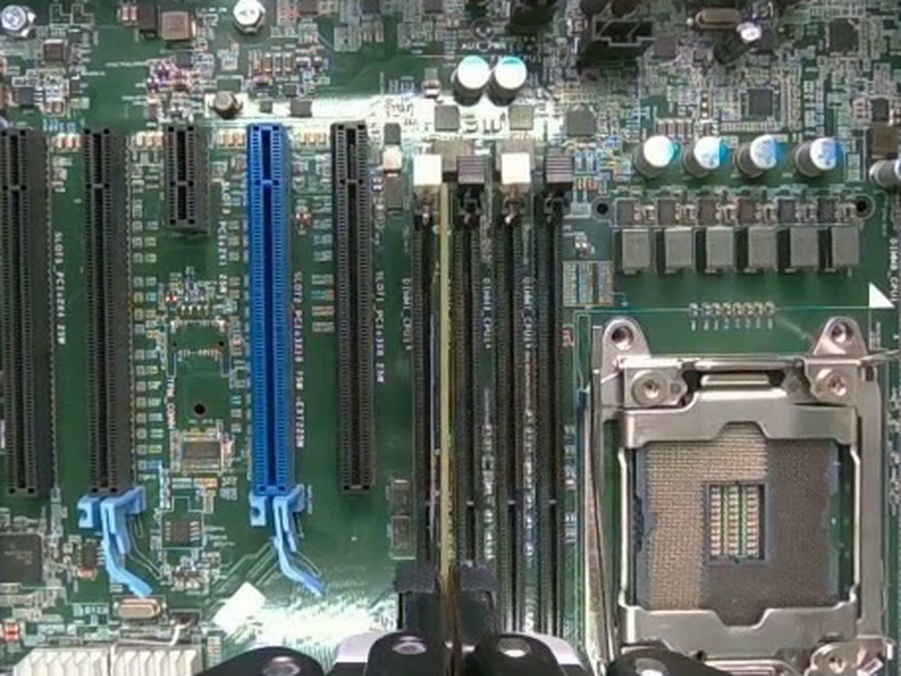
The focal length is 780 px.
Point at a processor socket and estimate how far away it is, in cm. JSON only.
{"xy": [739, 461], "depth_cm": 19.5}
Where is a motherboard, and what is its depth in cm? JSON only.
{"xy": [356, 277], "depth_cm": 19.2}
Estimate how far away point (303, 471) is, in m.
0.198
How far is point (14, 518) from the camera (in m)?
0.198
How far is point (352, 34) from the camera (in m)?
0.196
